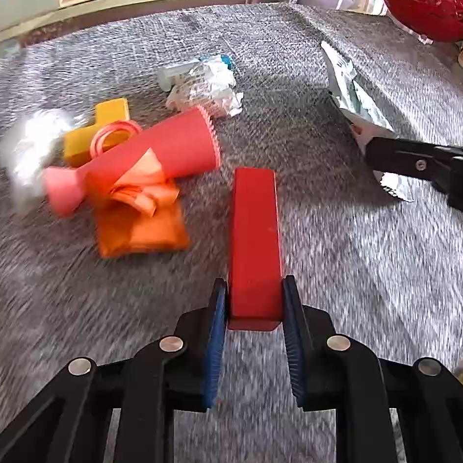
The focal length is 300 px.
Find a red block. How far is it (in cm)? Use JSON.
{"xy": [255, 238], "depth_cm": 12.5}
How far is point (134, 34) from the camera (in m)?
0.238
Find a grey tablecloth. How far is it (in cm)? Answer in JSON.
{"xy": [353, 268], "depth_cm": 15.3}
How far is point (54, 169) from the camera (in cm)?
12.4
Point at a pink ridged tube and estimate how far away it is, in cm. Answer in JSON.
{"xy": [181, 142], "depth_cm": 13.7}
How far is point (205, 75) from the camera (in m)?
0.171
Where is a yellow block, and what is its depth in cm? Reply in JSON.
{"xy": [98, 130], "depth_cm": 14.6}
